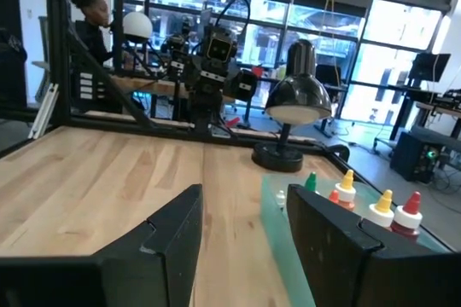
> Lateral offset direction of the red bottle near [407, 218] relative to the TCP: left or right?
Right
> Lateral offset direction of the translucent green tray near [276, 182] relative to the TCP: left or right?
Right
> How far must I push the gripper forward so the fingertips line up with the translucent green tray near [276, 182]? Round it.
31cm
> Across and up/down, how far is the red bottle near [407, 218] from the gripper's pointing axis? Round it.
Right by 20cm, down by 13cm
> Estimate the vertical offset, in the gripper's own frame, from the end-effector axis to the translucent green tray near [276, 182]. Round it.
Down by 15cm
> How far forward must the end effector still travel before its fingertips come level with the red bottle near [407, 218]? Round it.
18cm
